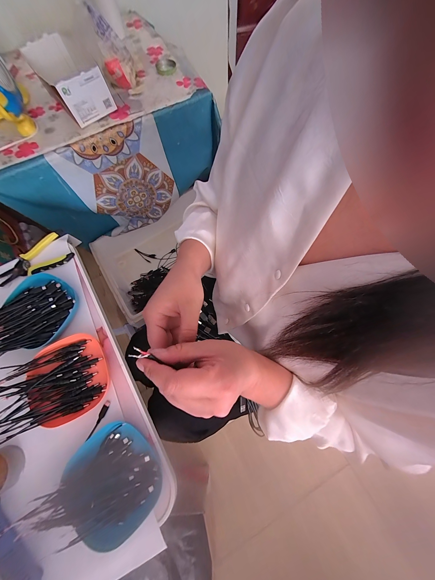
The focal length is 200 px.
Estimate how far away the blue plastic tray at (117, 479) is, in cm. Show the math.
Opposite edges: (73, 526), (152, 447)
Physical size ≈ 17.3 cm
Size in the image = √((152 − 73)² + (526 − 447)²) = 112 px
Distance from the camera = focal length × physical size ÷ size in the image = 200 × 17.3 ÷ 112 = 30.9 cm
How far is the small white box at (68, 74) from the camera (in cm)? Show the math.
Opposite edges: (40, 37), (106, 116)
Physical size ≈ 29.0 cm
Size in the image = √((106 − 40)² + (116 − 37)²) = 103 px
Distance from the camera = focal length × physical size ÷ size in the image = 200 × 29.0 ÷ 103 = 56.3 cm
